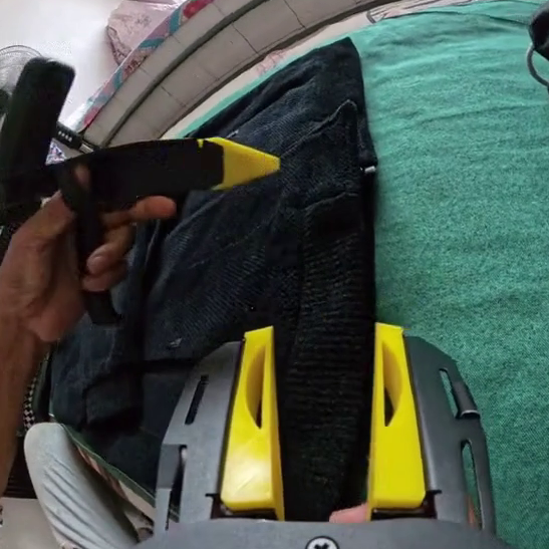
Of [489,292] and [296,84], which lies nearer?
[489,292]

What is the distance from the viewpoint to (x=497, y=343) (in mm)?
149

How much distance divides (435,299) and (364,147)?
0.603 ft

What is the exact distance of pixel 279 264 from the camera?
0.287 meters

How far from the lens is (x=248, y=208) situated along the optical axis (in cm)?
36.0

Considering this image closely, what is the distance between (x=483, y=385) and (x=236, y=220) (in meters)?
0.325

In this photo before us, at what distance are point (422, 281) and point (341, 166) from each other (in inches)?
5.90

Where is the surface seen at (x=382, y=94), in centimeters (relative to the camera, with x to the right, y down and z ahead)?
(13.7, -26.4, 35.2)

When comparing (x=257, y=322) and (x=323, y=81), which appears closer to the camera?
(x=257, y=322)

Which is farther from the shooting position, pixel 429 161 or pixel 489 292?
pixel 429 161

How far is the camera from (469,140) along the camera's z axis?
0.236m

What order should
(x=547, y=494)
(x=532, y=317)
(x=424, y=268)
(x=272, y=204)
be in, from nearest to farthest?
1. (x=547, y=494)
2. (x=532, y=317)
3. (x=424, y=268)
4. (x=272, y=204)

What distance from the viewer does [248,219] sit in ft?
1.156

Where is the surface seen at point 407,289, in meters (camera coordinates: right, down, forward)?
(0.106, 0.009, 0.210)

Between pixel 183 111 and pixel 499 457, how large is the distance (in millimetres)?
2103

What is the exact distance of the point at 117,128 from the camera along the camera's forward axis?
69.69 inches

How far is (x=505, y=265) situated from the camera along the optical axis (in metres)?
0.168

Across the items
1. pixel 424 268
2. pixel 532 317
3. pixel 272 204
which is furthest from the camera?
pixel 272 204

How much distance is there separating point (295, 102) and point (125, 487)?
66.4cm

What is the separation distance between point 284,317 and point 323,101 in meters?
0.304

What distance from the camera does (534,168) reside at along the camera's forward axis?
182 millimetres

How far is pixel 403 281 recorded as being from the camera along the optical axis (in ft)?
0.705

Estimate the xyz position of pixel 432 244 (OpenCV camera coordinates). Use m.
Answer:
(0.129, -0.030, 0.214)
